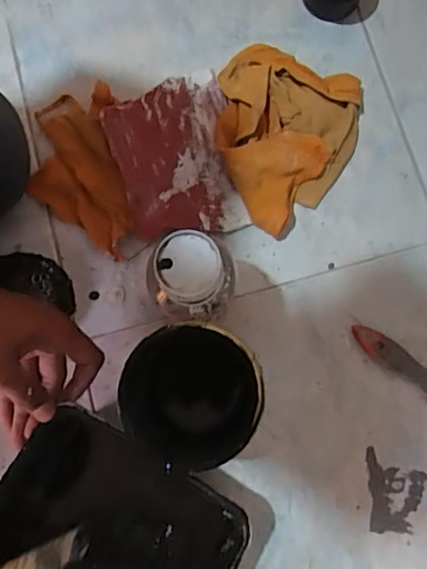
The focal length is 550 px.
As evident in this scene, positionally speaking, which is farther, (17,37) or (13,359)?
(17,37)

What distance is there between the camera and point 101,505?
20.80 inches

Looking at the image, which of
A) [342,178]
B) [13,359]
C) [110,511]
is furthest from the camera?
[342,178]

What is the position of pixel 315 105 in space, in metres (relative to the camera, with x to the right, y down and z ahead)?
(0.108, -0.189, 0.559)

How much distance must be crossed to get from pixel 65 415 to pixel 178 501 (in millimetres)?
140

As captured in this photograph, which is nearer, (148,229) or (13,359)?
(13,359)

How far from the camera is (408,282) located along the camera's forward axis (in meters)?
0.57

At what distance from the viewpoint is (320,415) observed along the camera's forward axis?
21.61 inches

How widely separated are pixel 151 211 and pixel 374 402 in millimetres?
293

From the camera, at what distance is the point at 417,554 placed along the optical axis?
528 millimetres

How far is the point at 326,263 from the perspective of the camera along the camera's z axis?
0.57m

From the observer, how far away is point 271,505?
1.766 ft

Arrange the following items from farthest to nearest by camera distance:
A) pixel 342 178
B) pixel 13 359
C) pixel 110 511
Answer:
pixel 342 178 → pixel 110 511 → pixel 13 359

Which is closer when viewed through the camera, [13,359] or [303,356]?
[13,359]

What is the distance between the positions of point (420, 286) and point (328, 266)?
0.10 metres

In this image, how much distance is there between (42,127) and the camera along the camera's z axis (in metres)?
0.59

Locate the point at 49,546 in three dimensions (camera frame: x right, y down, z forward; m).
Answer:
(-0.139, 0.222, 0.498)

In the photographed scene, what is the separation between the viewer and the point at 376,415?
0.55 metres

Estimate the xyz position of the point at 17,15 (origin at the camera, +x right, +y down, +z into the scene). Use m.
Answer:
(-0.226, -0.311, 0.619)

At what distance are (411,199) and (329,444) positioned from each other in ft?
0.89

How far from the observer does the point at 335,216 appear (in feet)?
1.91

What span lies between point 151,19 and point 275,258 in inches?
12.38

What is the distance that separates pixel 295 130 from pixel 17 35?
335mm
